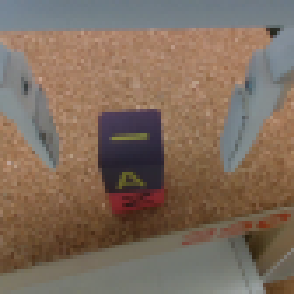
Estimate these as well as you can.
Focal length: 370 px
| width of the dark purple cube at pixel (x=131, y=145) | 3.4 cm |
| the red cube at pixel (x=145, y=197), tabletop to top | 2.9 cm |
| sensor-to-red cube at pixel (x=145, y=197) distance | 23.9 cm |
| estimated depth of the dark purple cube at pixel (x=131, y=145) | 19.8 cm |
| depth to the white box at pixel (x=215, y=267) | 33.6 cm |
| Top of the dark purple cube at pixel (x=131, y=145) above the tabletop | 7.1 cm |
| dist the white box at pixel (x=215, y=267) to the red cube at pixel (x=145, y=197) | 13.8 cm |
